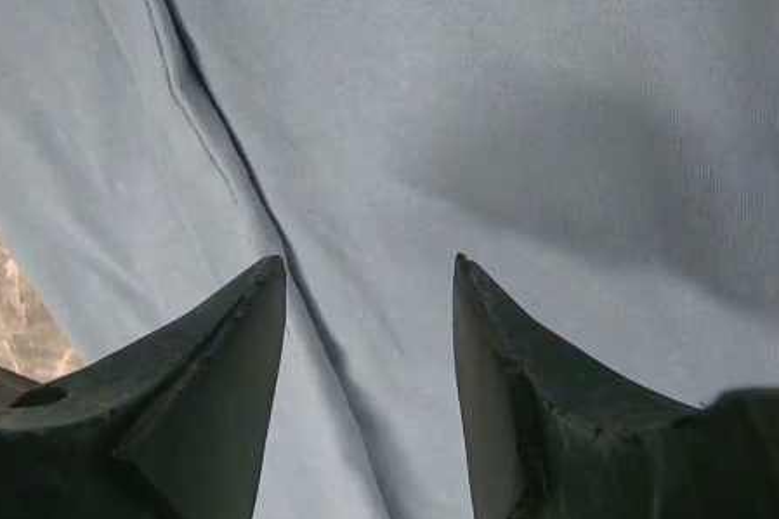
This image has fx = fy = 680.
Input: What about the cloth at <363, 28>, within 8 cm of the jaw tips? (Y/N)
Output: Y
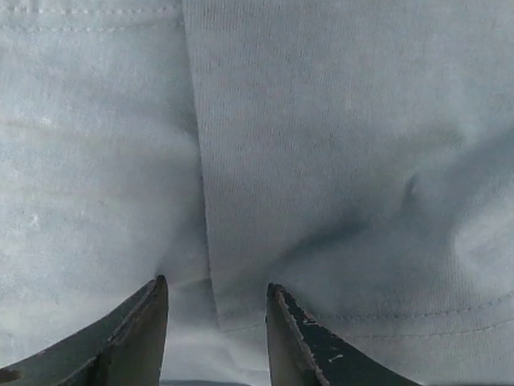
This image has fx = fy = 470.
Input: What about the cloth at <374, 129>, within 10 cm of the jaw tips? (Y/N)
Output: Y
